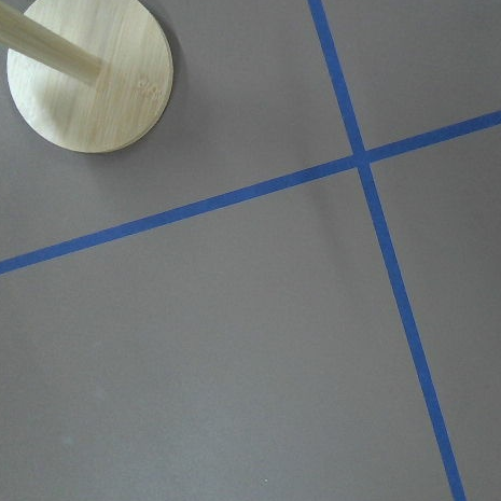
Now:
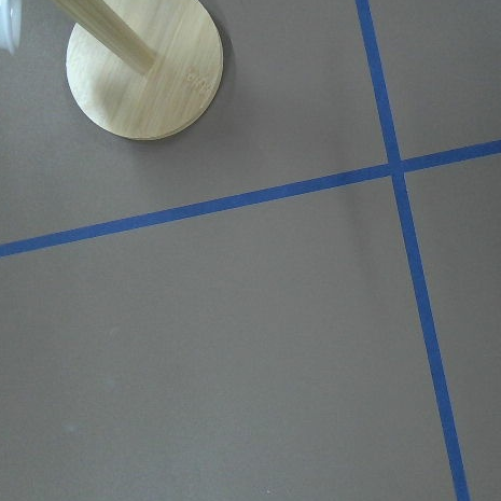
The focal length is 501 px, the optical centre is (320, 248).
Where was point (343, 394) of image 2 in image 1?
[328, 386]
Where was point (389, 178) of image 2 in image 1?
[355, 170]
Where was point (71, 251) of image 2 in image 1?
[43, 271]
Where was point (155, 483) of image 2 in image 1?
[157, 484]
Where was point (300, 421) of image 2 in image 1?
[289, 414]
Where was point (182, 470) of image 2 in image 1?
[181, 469]
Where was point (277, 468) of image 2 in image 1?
[272, 459]
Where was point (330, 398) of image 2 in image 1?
[316, 390]
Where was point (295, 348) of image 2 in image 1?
[278, 346]
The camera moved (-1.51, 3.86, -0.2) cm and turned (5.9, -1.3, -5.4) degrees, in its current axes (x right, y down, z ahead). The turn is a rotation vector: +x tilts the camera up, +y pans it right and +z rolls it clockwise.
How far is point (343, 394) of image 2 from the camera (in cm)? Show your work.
Match in image 1: (328, 386)
Lens distortion: small
With the camera's turn undone = (328, 386) rotated by (-5.9, 1.3, 5.4) degrees = (324, 444)
Parallax in y = 444 - 394 = 50 px
Pixels from centre = 444 - 248 = 196 px
Depth = (focal length × move down - pixels from centre × move ahead) / parallax = (501 × 3.86 - 196 × (-0.2)) / 50 = (1933.86 - (-39.2)) / 50 = 1973.06 / 50 = 39.5 cm
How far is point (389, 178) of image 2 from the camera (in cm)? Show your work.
Match in image 1: (355, 170)
Lens distortion: small
With the camera's turn undone = (355, 170) rotated by (-5.9, 1.3, 5.4) degrees = (371, 226)
Parallax in y = 226 - 178 = 48 px
Pixels from centre = 226 - 248 = -22 px
Depth = (focal length × move down - pixels from centre × move ahead) / parallax = (501 × 3.86 - (-22) × (-0.2)) / 48 = (1933.86 - 4.4) / 48 = 1929.46 / 48 = 40.2 cm
